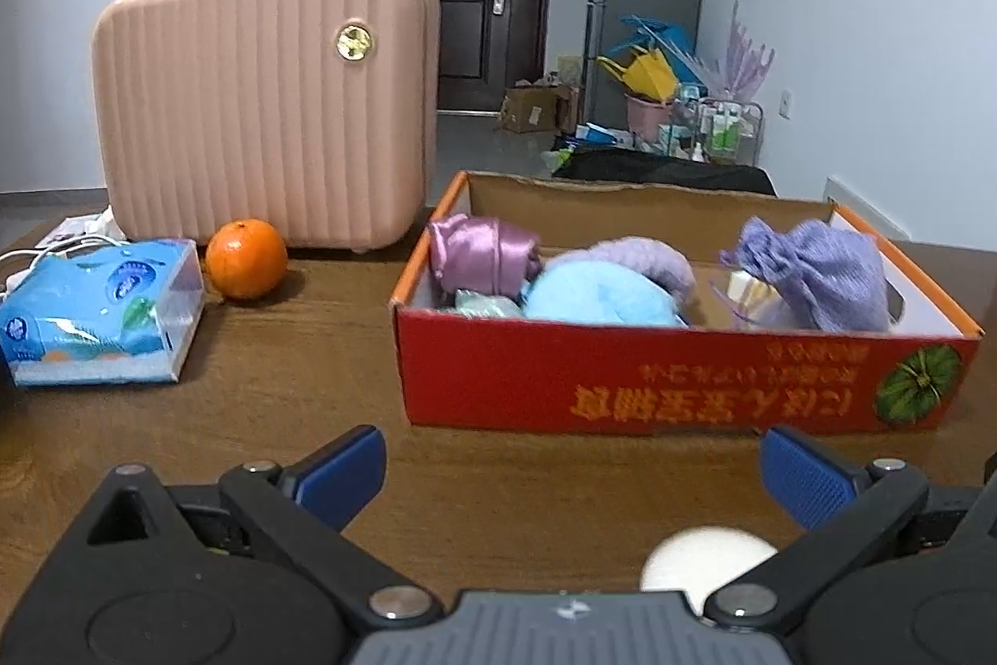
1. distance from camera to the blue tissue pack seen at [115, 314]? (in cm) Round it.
27
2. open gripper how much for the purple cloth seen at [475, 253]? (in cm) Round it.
4
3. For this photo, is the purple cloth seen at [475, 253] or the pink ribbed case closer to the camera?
purple cloth
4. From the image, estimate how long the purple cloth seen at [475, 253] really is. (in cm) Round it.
6
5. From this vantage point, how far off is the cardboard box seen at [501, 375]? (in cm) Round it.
28
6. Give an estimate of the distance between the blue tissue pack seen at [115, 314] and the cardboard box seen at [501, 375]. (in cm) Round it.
23
